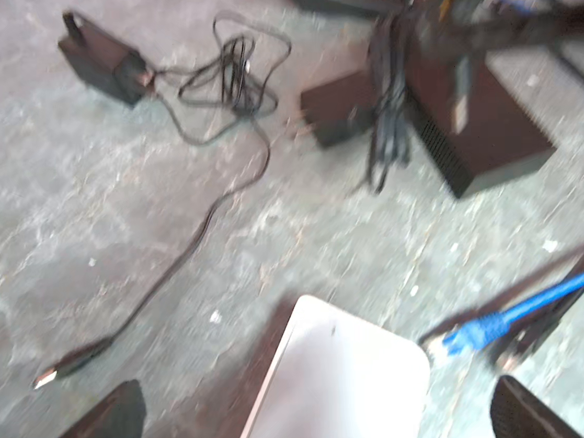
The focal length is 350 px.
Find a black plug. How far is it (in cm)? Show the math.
Location: (109, 64)
Opposite edges: (86, 83), (115, 37)
Size in pixels = √((115 − 86)² + (83 − 37)²) = 54 px
True size ≈ 3.9 cm
Depth = focal length × true size / size in pixels = 350 × 3.9 / 54 = 25.3 cm
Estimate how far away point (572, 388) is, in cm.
18.6
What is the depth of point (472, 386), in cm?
18.5
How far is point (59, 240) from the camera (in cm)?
21.1
